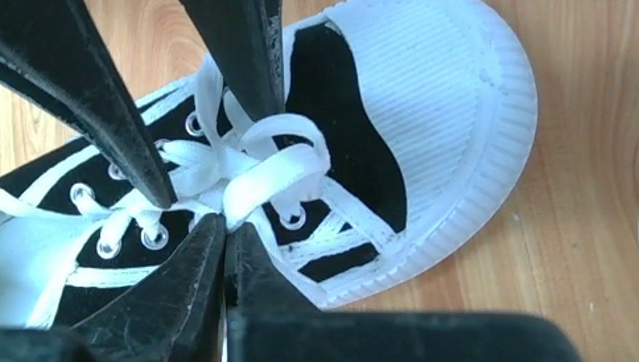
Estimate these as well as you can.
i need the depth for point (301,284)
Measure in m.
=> 0.185 meters
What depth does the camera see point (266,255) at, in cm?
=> 11.4 centimeters
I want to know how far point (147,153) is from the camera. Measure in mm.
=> 131 millimeters
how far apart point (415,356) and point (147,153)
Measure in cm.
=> 10.9 centimeters
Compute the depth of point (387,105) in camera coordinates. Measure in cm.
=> 18.1 centimeters
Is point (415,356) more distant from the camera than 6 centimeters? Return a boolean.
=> False
